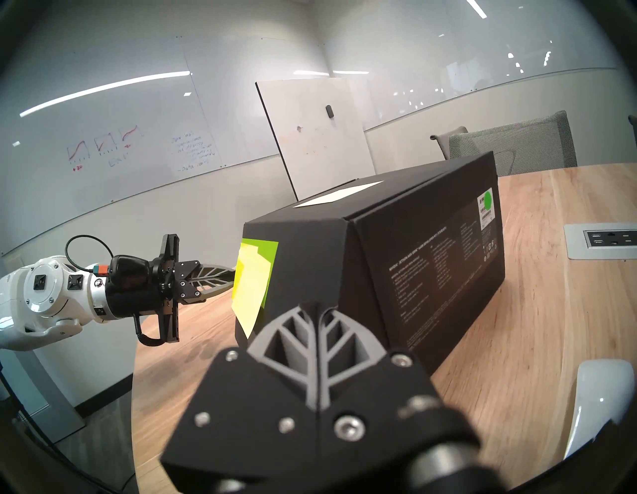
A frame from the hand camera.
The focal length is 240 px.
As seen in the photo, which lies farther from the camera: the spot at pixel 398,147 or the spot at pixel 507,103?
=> spot at pixel 398,147
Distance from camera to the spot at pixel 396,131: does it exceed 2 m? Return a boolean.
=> True
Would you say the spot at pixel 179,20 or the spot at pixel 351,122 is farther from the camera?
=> spot at pixel 351,122
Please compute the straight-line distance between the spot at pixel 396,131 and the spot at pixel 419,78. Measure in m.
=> 0.60
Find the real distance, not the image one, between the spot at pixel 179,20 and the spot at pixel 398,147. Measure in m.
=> 2.54
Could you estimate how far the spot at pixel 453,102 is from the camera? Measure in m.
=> 2.13
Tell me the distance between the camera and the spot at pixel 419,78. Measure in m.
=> 2.24
